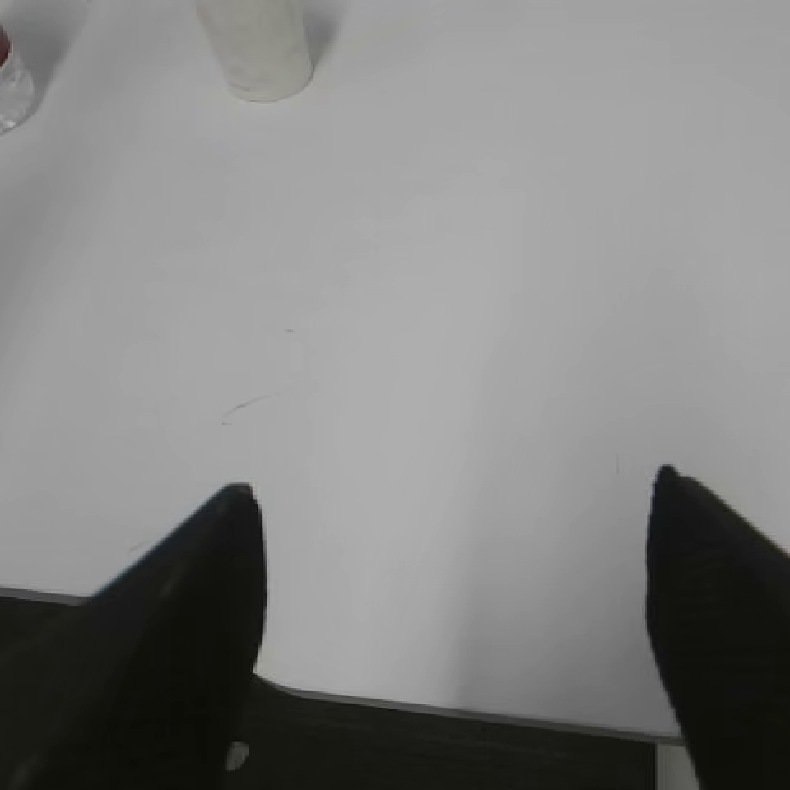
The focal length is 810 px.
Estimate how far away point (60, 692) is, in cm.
6.9
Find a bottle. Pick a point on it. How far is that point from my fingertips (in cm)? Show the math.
Where the fingertips would meet: pixel (455, 534), depth ≈ 12.1 cm
Bottle: pixel (255, 37), depth ≈ 46.9 cm
Ahead = object depth − fingertip depth = 46.9 − 12.1 = 34.8 cm
Right of the fingertips ≈ -11.8 cm
Down from the fingertips ≈ -21.5 cm
Total distance = √(ahead² + right² + down²) = √(34.8² + (-11.8)² + (-21.5)²) = 42.6 cm
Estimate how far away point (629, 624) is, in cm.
32.8
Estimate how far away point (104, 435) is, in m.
0.382
